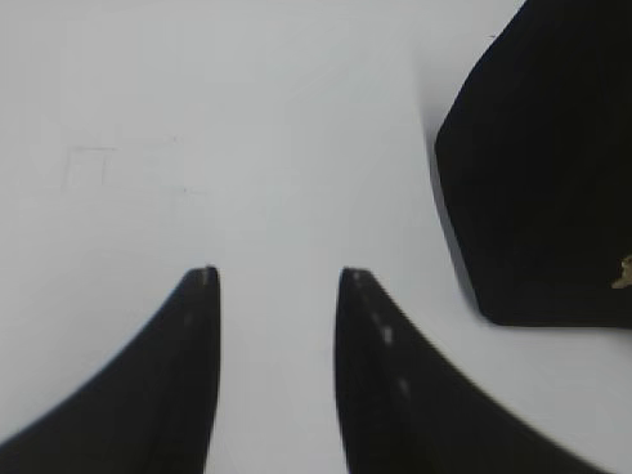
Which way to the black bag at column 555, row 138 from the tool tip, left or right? right
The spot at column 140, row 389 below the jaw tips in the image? yes
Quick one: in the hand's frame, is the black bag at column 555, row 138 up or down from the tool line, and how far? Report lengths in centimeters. down by 4.2 cm
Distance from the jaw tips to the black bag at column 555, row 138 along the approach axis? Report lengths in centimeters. 22.0 cm
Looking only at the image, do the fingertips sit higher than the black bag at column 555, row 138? no
